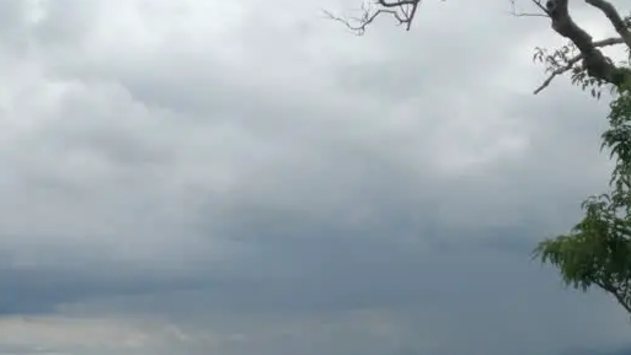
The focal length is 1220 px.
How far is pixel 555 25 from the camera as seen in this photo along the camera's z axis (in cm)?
1244

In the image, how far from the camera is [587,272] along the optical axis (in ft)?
36.5

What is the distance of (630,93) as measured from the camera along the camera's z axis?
9.91 metres

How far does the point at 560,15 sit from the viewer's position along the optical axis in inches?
488

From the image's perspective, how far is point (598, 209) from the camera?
11154 mm

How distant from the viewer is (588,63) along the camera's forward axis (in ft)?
40.1
